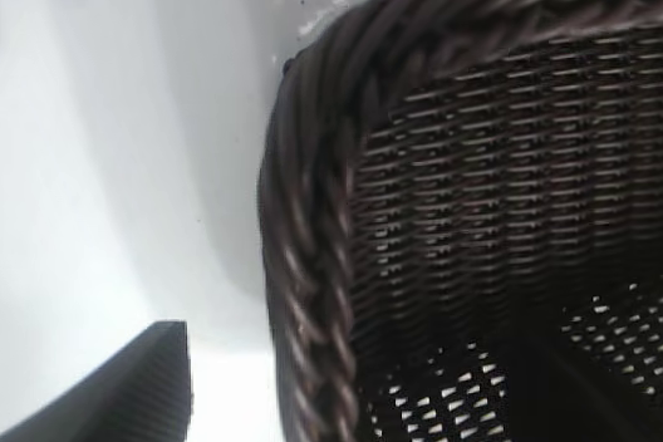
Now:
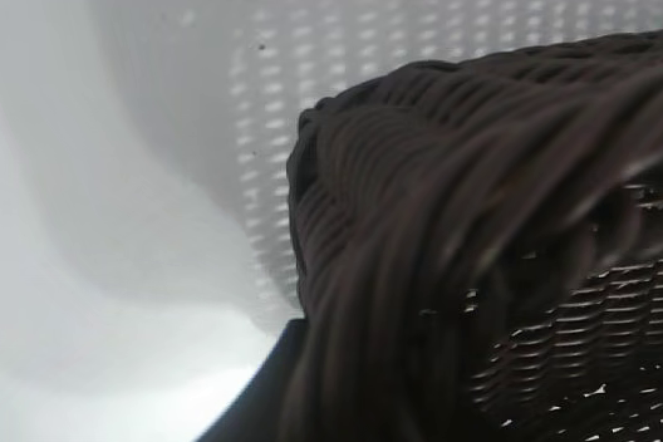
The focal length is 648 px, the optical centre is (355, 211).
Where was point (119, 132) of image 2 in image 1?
[234, 107]
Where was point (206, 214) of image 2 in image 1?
hidden
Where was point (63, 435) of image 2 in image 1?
[64, 378]
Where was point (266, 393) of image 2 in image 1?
on the gripper
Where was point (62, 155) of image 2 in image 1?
[180, 111]
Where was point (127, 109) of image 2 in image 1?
[248, 90]
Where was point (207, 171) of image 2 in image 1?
hidden
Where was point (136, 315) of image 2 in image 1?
[178, 279]
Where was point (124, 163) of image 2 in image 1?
[227, 136]
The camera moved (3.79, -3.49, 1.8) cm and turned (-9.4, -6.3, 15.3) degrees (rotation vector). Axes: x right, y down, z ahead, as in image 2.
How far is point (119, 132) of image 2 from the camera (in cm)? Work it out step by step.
Same point in image 1: (234, 107)
Lens distortion: small
Without the rotation = (234, 107) rotated by (9.4, 6.3, -15.3) degrees = (265, 25)
Shift in x = 265 − 119 = 146 px
Pixels from centre = 265 − 355 = -90 px
Depth = (focal length × move right − pixels from centre × move ahead) / shift = (648 × 3.79 − (-90) × 1.8) / 146 = (2455.92 − (-162)) / 146 = 2617.92 / 146 = 17.9 cm
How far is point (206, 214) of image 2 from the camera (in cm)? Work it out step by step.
Same point in image 1: hidden, so can't triangulate
Depth by eye ≈ 20.0 cm
